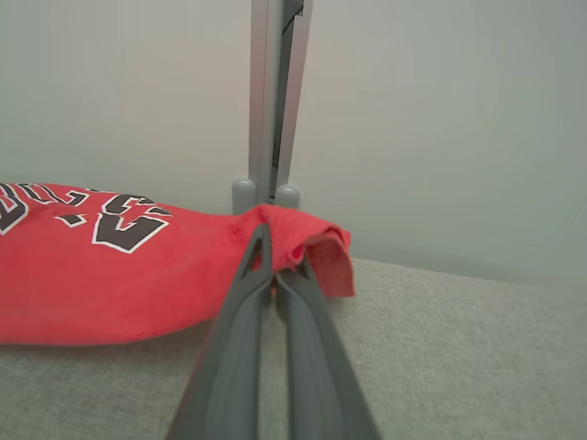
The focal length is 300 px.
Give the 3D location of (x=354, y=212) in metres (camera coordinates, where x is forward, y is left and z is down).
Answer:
(0.494, -0.100, -0.013)

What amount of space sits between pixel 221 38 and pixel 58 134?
12.71 inches

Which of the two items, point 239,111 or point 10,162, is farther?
point 10,162

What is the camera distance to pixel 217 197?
0.499 metres

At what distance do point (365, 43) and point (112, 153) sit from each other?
1.341ft

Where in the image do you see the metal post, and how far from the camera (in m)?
(269, 91), 0.395 m

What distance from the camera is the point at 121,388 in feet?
0.428

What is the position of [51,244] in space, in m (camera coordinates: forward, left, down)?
(0.209, 0.180, 0.018)

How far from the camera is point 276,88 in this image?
1.287ft

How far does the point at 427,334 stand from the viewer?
182mm

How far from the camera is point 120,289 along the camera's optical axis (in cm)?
18.4

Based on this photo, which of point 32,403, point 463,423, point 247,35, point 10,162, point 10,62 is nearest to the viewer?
point 32,403

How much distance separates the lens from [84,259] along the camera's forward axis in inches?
7.88

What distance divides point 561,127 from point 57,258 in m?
0.543

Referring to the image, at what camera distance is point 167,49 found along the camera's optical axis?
1.192 ft

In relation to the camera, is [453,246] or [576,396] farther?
[453,246]

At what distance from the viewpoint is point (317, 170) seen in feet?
1.493

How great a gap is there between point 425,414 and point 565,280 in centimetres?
55.5

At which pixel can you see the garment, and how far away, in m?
(40,274), 0.187 m
